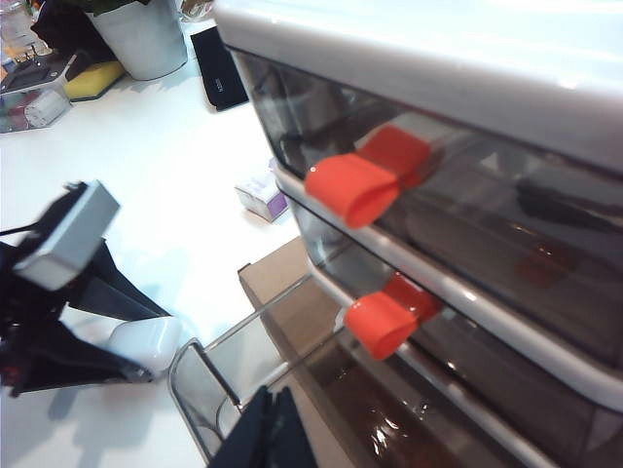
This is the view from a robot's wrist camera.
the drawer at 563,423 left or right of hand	Right.
